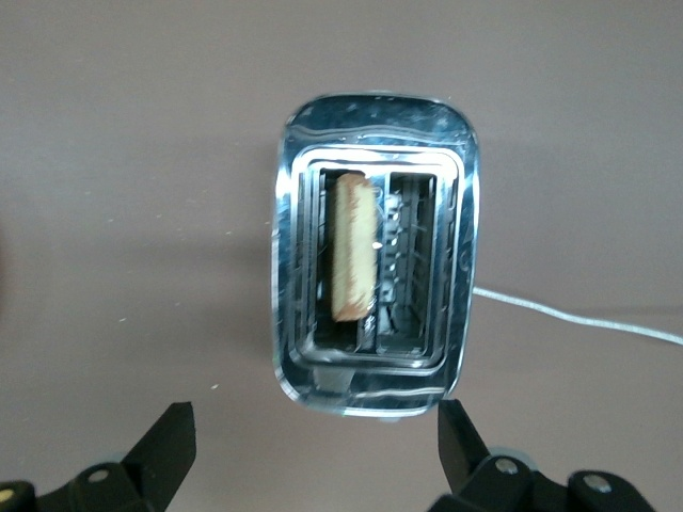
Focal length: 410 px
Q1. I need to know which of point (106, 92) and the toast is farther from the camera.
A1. It would be point (106, 92).

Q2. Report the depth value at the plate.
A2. I'd need a view that shows the plate, and this one doesn't.

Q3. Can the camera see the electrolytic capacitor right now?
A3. no

